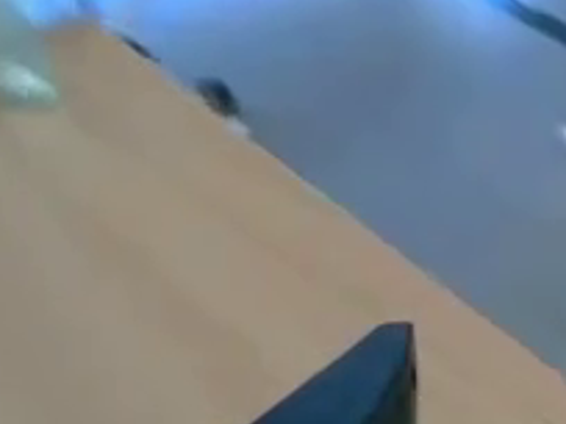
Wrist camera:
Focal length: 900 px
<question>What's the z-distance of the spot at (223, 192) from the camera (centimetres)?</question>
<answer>Approx. 36.5cm.</answer>
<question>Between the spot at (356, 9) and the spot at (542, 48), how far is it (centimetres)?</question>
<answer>Approx. 46.3cm.</answer>
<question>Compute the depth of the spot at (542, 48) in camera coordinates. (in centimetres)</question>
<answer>Approx. 198.5cm.</answer>
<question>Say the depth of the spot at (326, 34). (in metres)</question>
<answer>Approx. 2.118m.</answer>
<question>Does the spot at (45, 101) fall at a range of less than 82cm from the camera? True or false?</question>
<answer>True.</answer>
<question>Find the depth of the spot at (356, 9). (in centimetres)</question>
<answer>Approx. 217.2cm.</answer>
